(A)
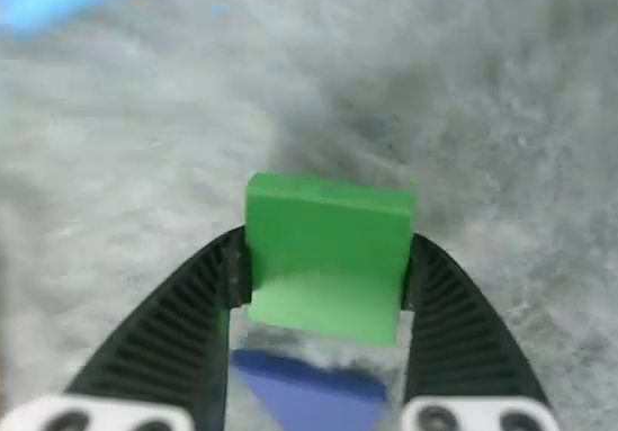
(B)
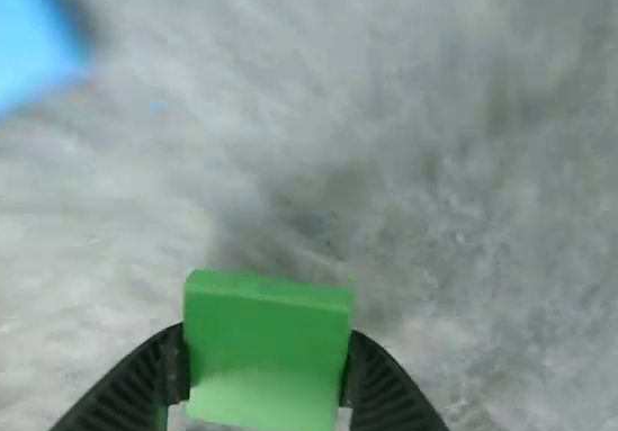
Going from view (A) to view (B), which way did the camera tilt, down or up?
Up
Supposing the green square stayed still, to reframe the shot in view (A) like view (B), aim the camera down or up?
Up
